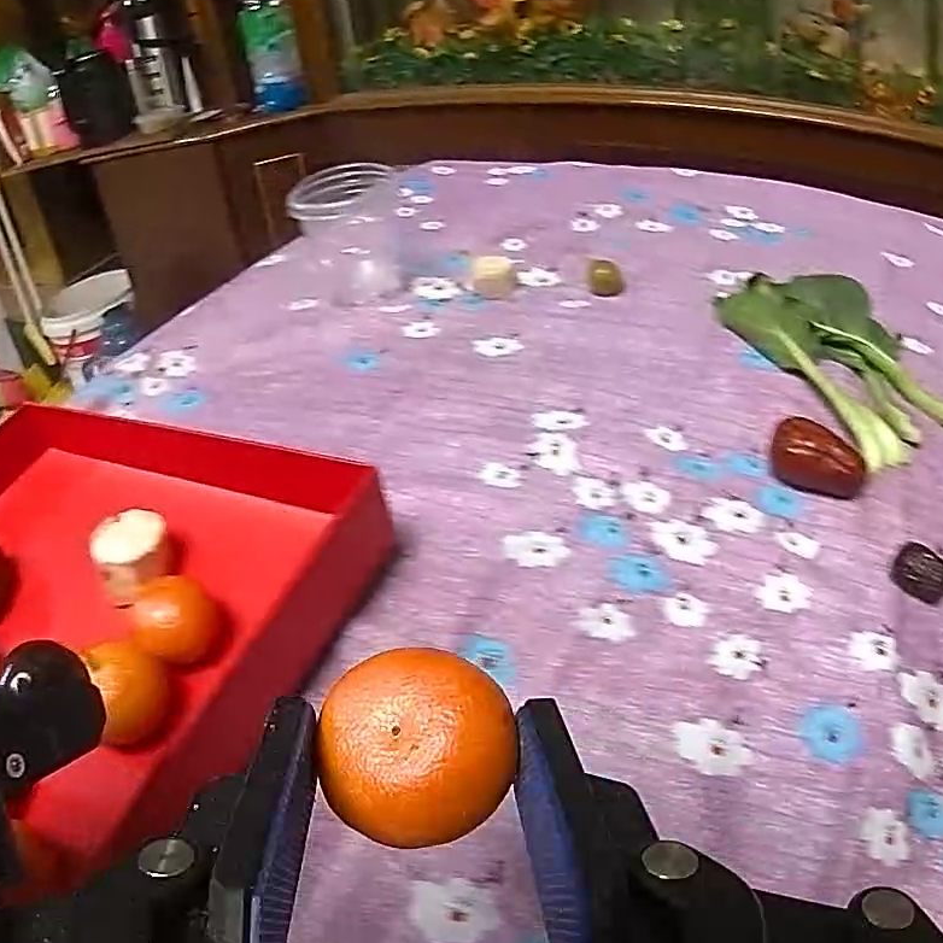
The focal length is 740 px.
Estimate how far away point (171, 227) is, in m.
1.575
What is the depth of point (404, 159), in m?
1.393
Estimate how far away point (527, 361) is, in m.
0.409
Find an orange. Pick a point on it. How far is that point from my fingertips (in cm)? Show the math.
Where the fingertips would meet: pixel (414, 728), depth ≈ 12.9 cm
Orange: pixel (415, 728), depth ≈ 10.8 cm
Ahead = object depth - fingertip depth = 10.8 - 12.9 = -2.1 cm
Right of the fingertips ≈ 0.0 cm
Down from the fingertips ≈ -0.6 cm
Total distance = sqrt(ahead^2 + right^2 + down^2) = sqrt((-2.1)^2 + 0.0^2 + (-0.6)^2) = 2.2 cm
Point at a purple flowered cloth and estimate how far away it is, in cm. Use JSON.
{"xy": [615, 522], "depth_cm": 30.0}
